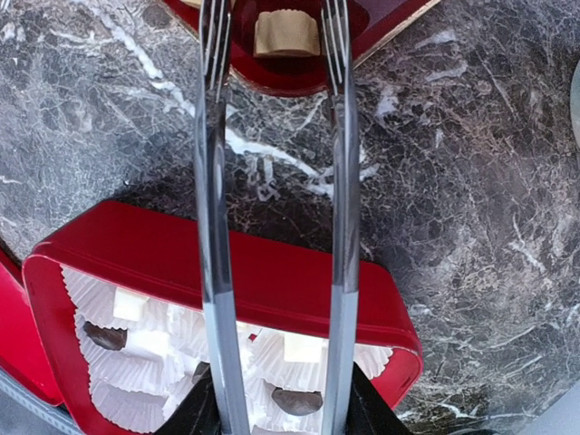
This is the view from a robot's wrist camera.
Query: Order the surface at (507,366) and the surface at (87,213) by distance to the camera: which is closest?
Options: the surface at (507,366) | the surface at (87,213)
Result: the surface at (87,213)
Query: Report the depth difference of the surface at (484,313) with respect to the surface at (158,236).
Options: 1.9 centimetres | 3.7 centimetres
Result: 3.7 centimetres
Query: Looking at this photo, what's the depth of the surface at (324,97)?
Options: 12.9 centimetres | 65.8 centimetres | 22.2 centimetres | 38.2 centimetres
Result: 12.9 centimetres
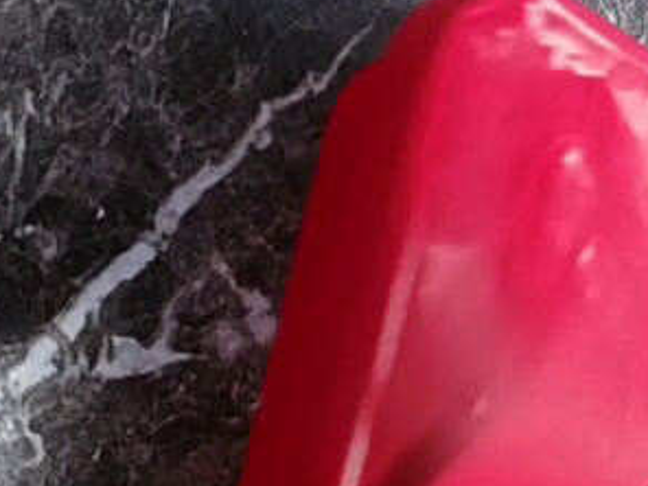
Query: Order the surface at (397,257) and the surface at (79,340) by distance to the camera: which is closest?
Options: the surface at (397,257) | the surface at (79,340)
Result: the surface at (397,257)
Query: Report the depth difference of the surface at (235,303) with respect to the surface at (88,77).
Options: 1.6 centimetres | 2.8 centimetres
Result: 2.8 centimetres
Query: Looking at this photo, what's the depth of the surface at (60,82)?
Options: 8.1 centimetres | 12.5 centimetres
Result: 12.5 centimetres
